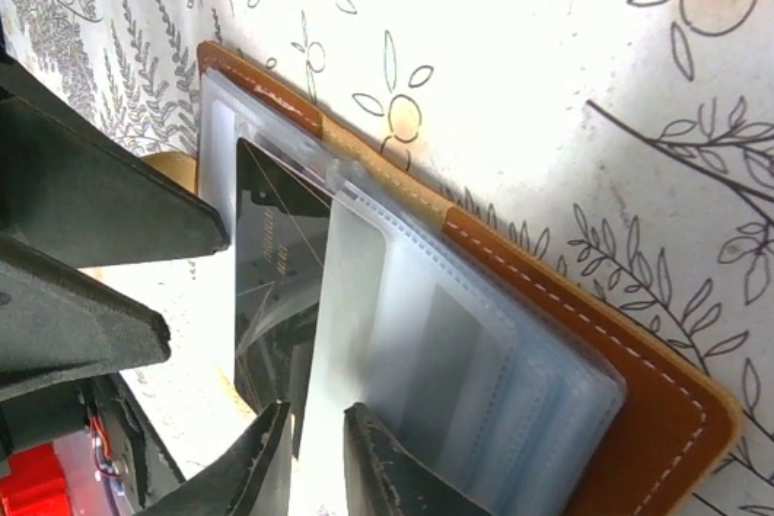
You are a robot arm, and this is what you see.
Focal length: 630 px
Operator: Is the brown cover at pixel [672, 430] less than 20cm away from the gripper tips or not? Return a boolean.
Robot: true
